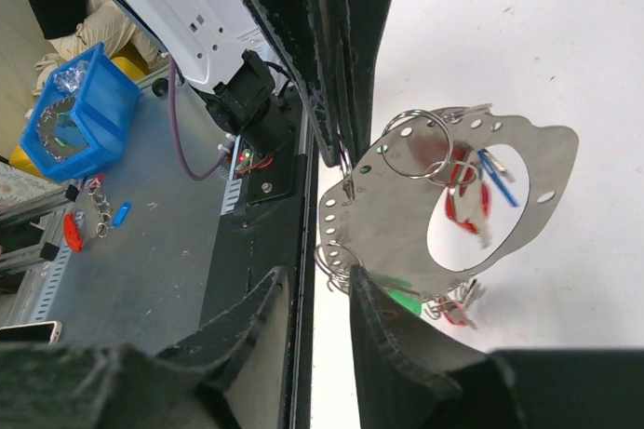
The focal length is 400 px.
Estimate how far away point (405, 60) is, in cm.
52.9
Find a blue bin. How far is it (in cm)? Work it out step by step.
Pixel: (105, 102)
Opposite edges: (31, 159), (130, 80)
Apparent span = √((130 − 31)² + (159 − 80)²) = 127 px
Actual span ≈ 24.4 cm
Depth = focal length × actual span / apparent span = 400 × 24.4 / 127 = 76.9 cm
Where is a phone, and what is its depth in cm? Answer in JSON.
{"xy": [40, 332], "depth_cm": 60.6}
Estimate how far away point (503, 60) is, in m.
0.455
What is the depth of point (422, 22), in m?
0.548
